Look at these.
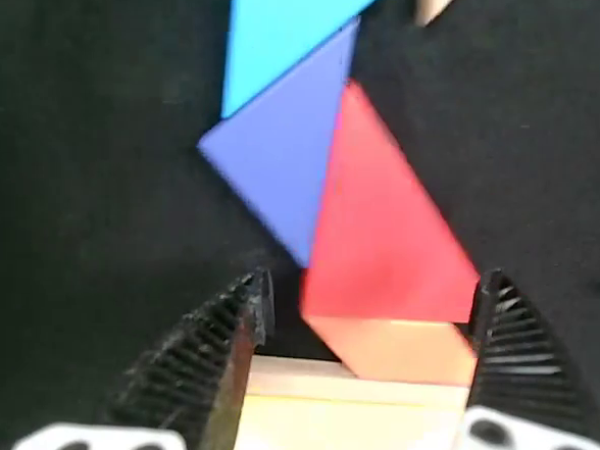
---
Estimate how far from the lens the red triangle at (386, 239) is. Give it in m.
0.148 m.
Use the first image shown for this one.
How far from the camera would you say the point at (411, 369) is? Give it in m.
I'd say 0.171 m.
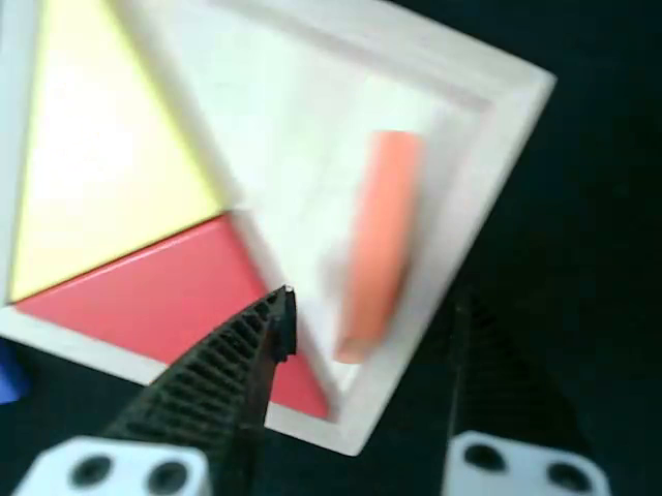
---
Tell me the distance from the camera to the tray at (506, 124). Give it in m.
0.116 m, roughly.
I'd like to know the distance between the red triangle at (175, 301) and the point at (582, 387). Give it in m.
0.124 m
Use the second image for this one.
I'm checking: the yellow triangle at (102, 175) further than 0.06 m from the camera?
Yes
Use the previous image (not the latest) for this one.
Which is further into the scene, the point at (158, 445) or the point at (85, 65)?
Farther: the point at (85, 65)
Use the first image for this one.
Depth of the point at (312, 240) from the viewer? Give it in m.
The point at (312, 240) sits about 0.145 m away.
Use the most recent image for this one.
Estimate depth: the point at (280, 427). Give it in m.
The camera is 0.147 m from the point at (280, 427).
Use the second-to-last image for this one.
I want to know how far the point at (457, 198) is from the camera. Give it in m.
The point at (457, 198) sits about 0.146 m away.
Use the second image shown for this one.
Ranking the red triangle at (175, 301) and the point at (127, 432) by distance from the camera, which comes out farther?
The more distant is the red triangle at (175, 301).
